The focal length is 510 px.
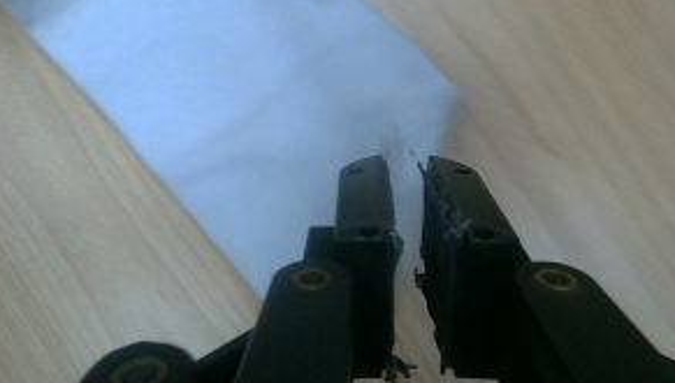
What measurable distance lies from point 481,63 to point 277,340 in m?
0.13

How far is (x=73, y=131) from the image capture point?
0.15 meters

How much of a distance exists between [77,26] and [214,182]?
0.06 meters

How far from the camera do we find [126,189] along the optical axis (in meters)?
0.15

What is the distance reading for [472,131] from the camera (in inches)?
6.23

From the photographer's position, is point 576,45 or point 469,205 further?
point 576,45

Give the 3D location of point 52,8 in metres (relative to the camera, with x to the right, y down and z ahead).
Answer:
(-0.082, -0.053, 0.145)

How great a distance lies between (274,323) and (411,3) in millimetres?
127

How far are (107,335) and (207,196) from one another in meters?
0.05

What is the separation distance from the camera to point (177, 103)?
14.8cm

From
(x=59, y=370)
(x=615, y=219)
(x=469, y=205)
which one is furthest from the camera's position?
(x=615, y=219)

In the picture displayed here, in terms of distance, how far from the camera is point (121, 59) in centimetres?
14.7

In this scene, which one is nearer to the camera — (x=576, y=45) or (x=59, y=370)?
(x=59, y=370)

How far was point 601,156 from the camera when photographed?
162 millimetres

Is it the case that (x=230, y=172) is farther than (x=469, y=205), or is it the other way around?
(x=230, y=172)

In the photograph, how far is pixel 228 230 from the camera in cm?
14.8

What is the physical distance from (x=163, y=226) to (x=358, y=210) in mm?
82

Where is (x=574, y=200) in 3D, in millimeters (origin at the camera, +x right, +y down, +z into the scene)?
(77, 3, 160)

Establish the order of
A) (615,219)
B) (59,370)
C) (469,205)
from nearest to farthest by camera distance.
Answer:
(469,205)
(59,370)
(615,219)

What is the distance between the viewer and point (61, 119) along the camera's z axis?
0.14 meters

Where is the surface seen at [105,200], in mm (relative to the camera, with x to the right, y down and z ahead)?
(-66, 3, 145)

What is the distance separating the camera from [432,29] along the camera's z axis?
15.9 cm
